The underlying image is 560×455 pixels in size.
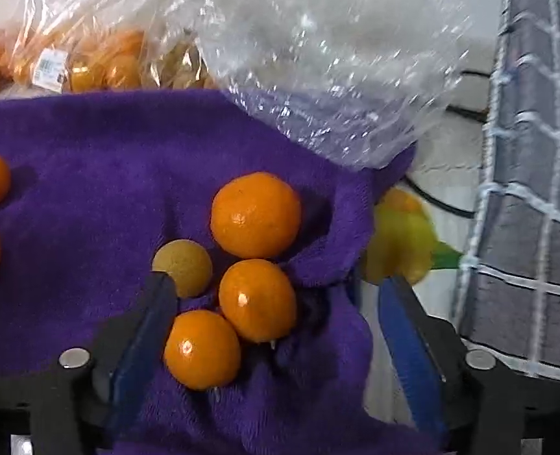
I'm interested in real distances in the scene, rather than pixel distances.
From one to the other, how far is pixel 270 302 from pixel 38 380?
101 millimetres

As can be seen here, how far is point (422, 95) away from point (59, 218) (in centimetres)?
22.5

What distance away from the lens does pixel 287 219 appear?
180 mm

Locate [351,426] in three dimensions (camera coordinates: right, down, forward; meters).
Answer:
(0.024, 0.068, 0.123)

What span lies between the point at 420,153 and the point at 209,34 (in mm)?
163

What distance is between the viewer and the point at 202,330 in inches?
5.94

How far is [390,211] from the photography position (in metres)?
0.219

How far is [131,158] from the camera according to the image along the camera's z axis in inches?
9.84

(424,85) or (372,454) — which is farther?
(424,85)

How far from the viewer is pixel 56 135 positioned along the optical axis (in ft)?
0.855

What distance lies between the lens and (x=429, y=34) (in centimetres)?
18.8

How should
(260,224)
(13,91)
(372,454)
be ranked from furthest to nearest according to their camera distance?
(13,91) → (260,224) → (372,454)

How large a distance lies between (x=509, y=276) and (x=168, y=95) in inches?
8.75

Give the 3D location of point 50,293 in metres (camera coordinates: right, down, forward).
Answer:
(-0.126, 0.039, 0.193)

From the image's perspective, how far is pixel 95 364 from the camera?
0.075 metres

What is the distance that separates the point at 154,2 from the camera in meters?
0.292

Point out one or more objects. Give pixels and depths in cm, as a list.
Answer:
- orange [257,299]: 15.8 cm
- purple towel [88,158]: 25.5 cm
- small yellow-green fruit [183,269]: 17.5 cm

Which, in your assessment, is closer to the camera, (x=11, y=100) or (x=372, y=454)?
(x=372, y=454)
